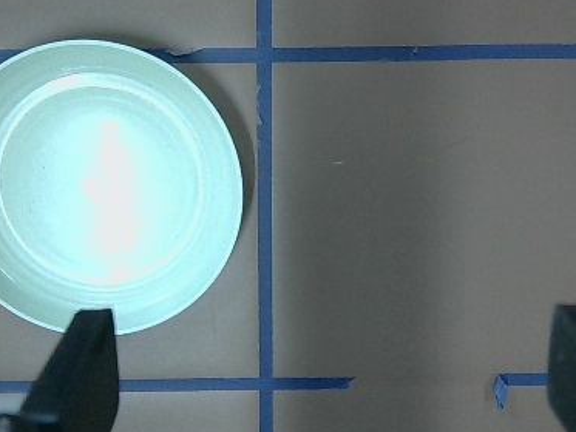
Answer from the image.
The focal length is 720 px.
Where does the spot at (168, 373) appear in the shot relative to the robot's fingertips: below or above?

below

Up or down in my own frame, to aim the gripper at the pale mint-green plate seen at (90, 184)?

down

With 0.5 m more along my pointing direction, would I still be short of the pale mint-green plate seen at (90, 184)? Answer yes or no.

no

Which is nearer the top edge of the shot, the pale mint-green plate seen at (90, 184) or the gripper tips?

the pale mint-green plate seen at (90, 184)

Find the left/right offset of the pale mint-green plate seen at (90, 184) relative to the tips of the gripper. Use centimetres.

left 14.4 cm

